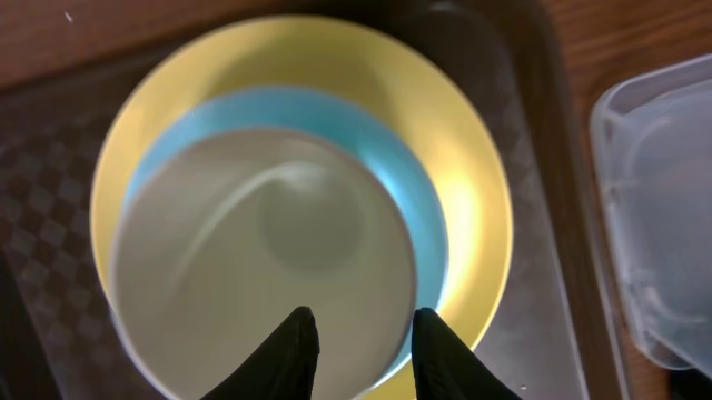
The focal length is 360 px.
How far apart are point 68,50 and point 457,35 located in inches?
7.40

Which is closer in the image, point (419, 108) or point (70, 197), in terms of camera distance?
point (419, 108)

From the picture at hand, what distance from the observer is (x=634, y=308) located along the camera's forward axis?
0.177 metres

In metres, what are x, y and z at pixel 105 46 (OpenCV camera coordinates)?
(-0.123, -0.075, 0.174)

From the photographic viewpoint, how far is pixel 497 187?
0.157 m

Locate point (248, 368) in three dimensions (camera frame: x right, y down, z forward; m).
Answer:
(-0.019, 0.030, 0.064)

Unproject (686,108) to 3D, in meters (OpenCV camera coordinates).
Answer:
(0.151, -0.042, 0.164)

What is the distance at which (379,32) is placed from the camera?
167 millimetres

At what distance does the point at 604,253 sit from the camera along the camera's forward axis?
0.574 ft

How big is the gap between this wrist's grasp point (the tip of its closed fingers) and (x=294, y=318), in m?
0.017

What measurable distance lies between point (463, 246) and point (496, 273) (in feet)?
0.061

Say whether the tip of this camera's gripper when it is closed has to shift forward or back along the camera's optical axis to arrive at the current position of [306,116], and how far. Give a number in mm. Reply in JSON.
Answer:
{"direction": "forward", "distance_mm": 35}

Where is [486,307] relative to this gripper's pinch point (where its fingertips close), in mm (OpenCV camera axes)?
(59, 14, 67)

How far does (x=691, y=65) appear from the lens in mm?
162

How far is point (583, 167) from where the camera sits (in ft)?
0.558

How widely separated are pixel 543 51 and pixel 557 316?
0.423 ft

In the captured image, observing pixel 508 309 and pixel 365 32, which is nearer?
pixel 365 32

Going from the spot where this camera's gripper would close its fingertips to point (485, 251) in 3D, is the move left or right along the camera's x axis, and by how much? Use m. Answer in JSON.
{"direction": "right", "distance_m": 0.058}

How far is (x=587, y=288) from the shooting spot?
178mm

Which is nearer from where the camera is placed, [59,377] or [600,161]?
[600,161]

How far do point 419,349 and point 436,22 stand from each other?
0.147 meters

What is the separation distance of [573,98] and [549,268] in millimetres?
82

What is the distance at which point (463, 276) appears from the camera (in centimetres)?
16.7

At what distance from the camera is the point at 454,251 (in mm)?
167

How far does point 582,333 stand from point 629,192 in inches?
2.91
